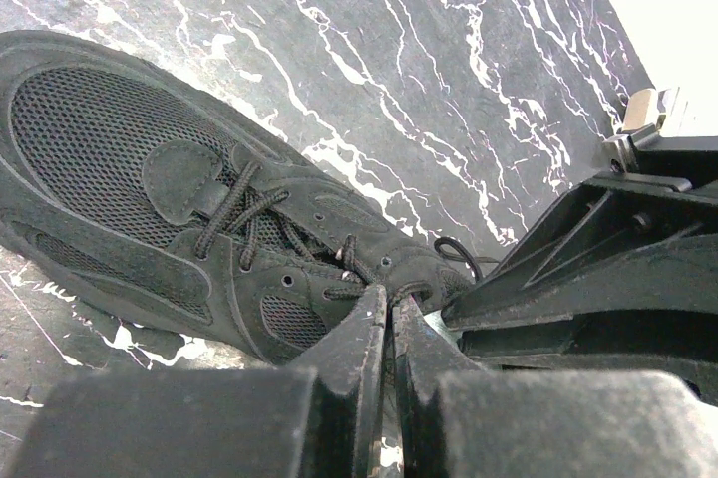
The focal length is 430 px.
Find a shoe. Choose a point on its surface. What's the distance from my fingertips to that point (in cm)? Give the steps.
Where the fingertips would meet: pixel (388, 294), depth ≈ 14.9 cm
Shoe: pixel (169, 211), depth ≈ 14.1 cm
Forward = object depth - fingertip depth = 14.1 - 14.9 = -0.8 cm
Right of the fingertips ≈ -7.2 cm
Down from the fingertips ≈ -2.8 cm
Total distance = sqrt(forward^2 + right^2 + down^2) = sqrt((-0.8)^2 + (-7.2)^2 + (-2.8)^2) = 7.8 cm
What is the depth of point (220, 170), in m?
0.16
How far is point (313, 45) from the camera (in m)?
0.26
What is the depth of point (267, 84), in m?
0.24
